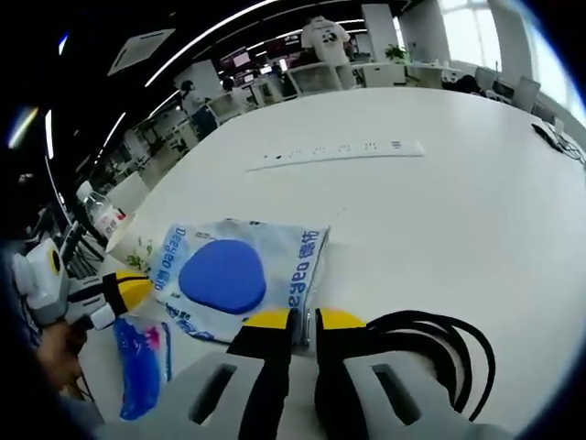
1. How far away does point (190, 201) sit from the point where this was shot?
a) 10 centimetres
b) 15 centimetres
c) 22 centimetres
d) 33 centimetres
d
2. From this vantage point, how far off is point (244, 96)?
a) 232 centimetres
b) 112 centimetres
a
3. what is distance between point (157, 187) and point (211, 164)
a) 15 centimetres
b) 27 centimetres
b
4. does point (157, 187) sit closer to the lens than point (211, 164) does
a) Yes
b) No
b
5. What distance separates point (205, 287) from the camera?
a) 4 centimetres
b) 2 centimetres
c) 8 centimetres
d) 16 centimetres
d
